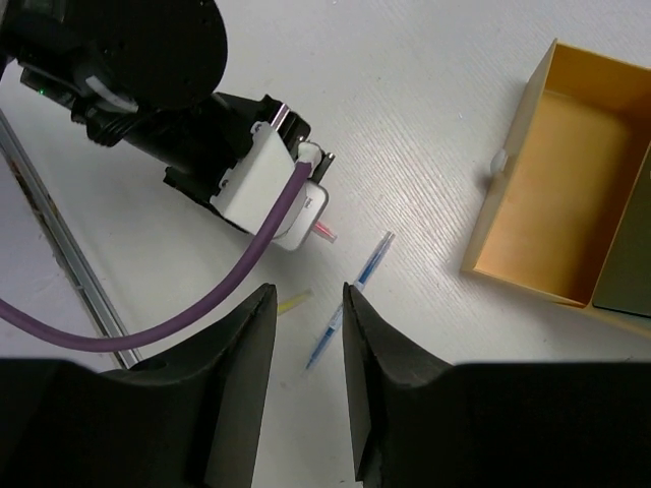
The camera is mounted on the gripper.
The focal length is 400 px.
**Question:** Depth estimate for the spot at pixel (196,20), please. Give it in cm. Tell me briefly.
**Answer:** Maybe 16.0 cm.

**Question:** Depth estimate for the spot at pixel (328,128), please. Give it in cm. Tell me briefly.
**Answer:** Maybe 37.9 cm.

**Question:** Depth estimate for the open yellow drawer at (570,193), please. Give it in cm. Tell me briefly.
**Answer:** Maybe 34.4 cm.

**Question:** Depth estimate for the blue pen at (371,262), please. Give it in cm. Tell me briefly.
**Answer:** Maybe 36.4 cm.

**Question:** Depth estimate for the spot at pixel (609,200), please. Give it in cm. Tell me briefly.
**Answer:** Maybe 33.7 cm.

**Question:** Depth estimate for the spot at pixel (10,287), please. Give it in cm. Tell me briefly.
**Answer:** Maybe 40.6 cm.

**Question:** Compute the depth of the spot at pixel (495,195) in camera coordinates. Give it in cm. Answer in a sentence.
**Answer:** I'd estimate 31.4 cm.

**Question:** Quick one: depth of the spot at pixel (284,116)? Give it in cm. Answer in a sentence.
**Answer:** It's roughly 24.9 cm from the lens.

